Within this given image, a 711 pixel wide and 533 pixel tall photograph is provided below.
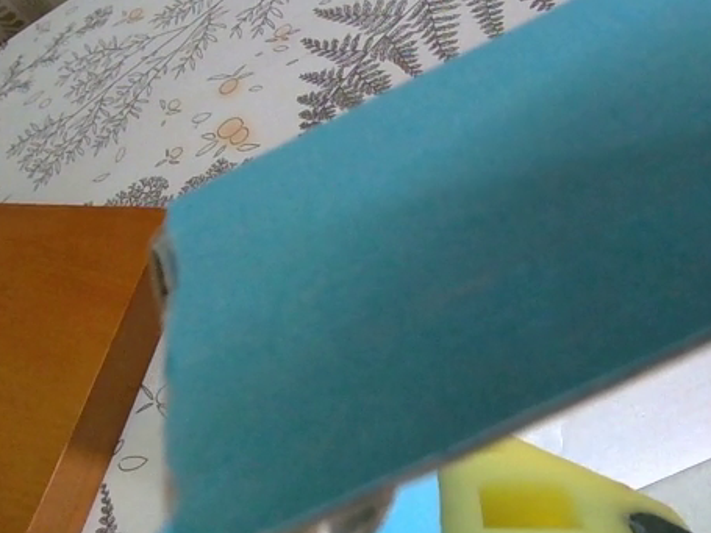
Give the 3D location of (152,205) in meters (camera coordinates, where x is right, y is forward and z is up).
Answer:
(-0.078, 0.242, 0.024)

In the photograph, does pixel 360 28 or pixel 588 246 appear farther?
pixel 360 28

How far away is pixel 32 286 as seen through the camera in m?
0.22

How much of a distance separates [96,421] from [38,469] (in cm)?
1.8

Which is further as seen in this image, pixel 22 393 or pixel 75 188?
pixel 75 188

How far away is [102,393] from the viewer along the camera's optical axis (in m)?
0.19

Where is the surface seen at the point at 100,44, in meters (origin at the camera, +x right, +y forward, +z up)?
(-0.128, 0.312, 0.112)

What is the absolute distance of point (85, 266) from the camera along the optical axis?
213 millimetres

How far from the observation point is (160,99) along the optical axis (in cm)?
27.2

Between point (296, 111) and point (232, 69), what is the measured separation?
0.158 ft

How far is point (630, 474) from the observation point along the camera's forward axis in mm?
138

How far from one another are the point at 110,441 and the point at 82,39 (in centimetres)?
22.3

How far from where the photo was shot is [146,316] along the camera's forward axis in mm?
205

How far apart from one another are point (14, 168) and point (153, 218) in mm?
120

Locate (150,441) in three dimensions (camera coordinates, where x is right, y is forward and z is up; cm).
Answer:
(-6.1, 19.4, -5.2)

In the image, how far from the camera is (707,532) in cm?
12.7

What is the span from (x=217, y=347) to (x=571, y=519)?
0.04 metres

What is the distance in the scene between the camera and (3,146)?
0.30 m

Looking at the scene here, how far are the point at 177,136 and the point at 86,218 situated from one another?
2.07 inches

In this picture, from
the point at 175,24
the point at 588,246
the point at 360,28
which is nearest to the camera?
the point at 588,246

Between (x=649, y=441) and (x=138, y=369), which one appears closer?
(x=649, y=441)

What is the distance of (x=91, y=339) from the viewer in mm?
197

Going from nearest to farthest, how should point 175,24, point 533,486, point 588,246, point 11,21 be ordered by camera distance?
point 588,246 < point 533,486 < point 175,24 < point 11,21
